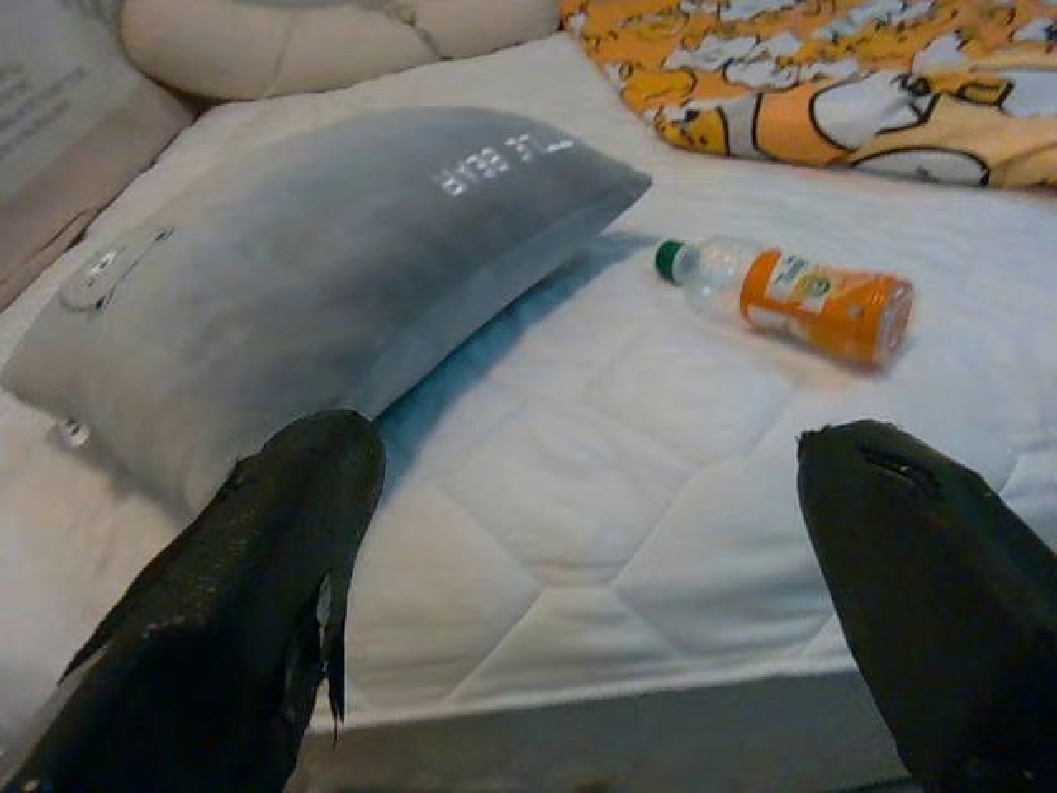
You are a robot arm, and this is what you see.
**Question:** Please report the distance between the lens and the orange bottle at column 853, row 314.
**Answer:** 401 mm.

**Question:** What depth would a depth sensor at the camera report for the yellow blanket at column 922, row 90?
**Answer:** 584 mm.

**Question:** Checking: how far is the pillow at column 317, row 273 from my camera right now?
**Answer:** 360 mm.

